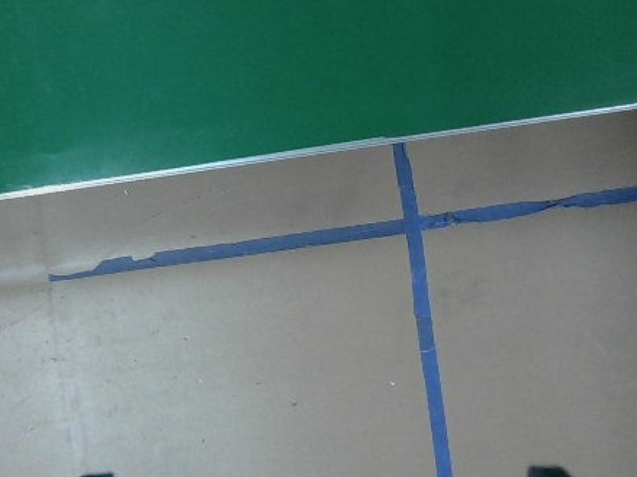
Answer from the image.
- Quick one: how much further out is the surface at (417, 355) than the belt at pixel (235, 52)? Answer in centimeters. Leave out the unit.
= 7.7
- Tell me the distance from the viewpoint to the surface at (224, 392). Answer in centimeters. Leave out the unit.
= 45.5
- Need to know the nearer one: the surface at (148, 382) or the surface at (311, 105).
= surface at (311, 105)
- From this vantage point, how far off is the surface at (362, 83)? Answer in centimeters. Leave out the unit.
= 37.9
